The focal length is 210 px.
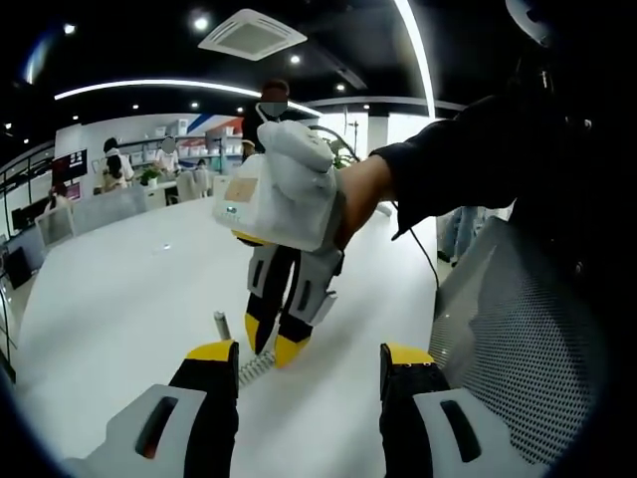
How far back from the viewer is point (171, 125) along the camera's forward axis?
3247 mm

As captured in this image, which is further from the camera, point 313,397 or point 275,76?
point 275,76

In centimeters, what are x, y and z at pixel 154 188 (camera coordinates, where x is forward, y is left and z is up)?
(214.9, 219.2, 78.9)

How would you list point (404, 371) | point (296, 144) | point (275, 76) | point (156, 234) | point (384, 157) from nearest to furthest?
point (404, 371) → point (296, 144) → point (384, 157) → point (156, 234) → point (275, 76)

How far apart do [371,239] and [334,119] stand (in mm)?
5563

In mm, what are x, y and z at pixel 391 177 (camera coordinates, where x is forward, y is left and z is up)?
(195, -75, 70)

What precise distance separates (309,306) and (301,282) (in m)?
0.020

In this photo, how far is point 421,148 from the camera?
0.195m

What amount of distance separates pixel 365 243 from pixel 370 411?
0.426 m

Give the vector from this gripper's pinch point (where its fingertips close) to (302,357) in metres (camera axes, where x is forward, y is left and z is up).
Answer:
(0.090, 0.020, -0.060)

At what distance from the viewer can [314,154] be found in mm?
104

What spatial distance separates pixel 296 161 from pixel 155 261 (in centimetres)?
44.9

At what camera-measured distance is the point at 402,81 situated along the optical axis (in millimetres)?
3107

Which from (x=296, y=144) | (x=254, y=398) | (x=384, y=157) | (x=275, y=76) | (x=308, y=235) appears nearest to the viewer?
(x=296, y=144)

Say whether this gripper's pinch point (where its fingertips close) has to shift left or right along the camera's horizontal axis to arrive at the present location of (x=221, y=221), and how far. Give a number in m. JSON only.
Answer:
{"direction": "left", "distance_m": 0.063}

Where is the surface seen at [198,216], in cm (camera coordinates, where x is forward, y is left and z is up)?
(72.8, 46.4, 12.0)

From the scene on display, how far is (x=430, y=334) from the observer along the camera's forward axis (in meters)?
0.236

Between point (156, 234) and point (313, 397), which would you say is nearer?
point (313, 397)

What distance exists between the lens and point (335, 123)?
4987mm

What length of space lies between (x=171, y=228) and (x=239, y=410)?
656 millimetres

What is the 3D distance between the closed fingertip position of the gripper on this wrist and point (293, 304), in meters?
0.060

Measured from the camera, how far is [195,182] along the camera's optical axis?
2395mm

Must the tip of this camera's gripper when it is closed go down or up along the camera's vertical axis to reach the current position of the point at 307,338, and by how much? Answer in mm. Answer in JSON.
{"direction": "down", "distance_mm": 22}

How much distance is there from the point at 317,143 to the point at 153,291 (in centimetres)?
35.3

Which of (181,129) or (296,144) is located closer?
(296,144)

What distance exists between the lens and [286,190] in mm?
108

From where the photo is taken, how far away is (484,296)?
213 mm
